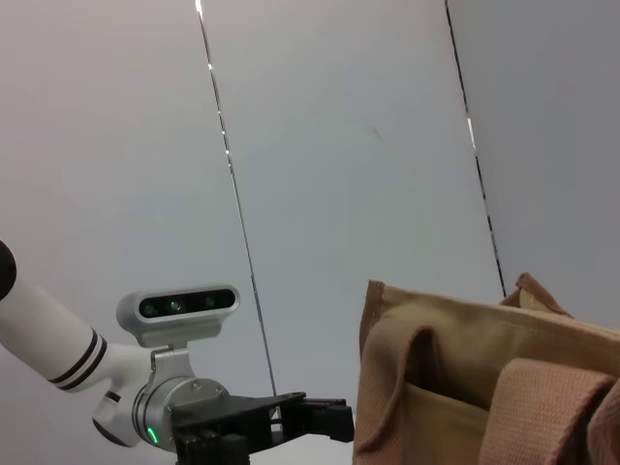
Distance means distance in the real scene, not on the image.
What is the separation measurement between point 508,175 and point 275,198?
37.8 cm

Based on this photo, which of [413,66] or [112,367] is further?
[413,66]

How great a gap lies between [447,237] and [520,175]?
0.564 ft

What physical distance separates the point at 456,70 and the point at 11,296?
80.6cm

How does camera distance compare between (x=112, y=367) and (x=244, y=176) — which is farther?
(x=244, y=176)

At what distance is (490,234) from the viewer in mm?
1053

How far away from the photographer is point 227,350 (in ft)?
3.011

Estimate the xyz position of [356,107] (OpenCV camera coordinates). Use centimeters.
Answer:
(6.7, -21.2, 98.1)

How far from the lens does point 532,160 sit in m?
0.887

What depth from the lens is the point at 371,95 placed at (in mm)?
987

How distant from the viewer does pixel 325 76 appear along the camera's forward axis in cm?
96.5

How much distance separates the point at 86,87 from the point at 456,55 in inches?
23.91

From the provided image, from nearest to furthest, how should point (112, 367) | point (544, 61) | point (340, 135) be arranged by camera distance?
point (112, 367) → point (544, 61) → point (340, 135)

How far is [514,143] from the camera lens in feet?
3.006

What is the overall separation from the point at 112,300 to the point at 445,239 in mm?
558

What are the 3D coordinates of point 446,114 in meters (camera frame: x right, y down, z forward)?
(0.225, -0.207, 1.022)

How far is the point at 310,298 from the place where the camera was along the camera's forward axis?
96.7cm

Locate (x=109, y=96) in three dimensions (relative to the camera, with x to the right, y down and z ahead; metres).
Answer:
(-0.307, -0.204, 0.878)

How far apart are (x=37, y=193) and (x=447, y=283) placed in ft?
2.210

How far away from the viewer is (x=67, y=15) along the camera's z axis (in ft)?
2.834

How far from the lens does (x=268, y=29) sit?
3.086 ft

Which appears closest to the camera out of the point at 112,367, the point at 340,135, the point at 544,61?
the point at 112,367
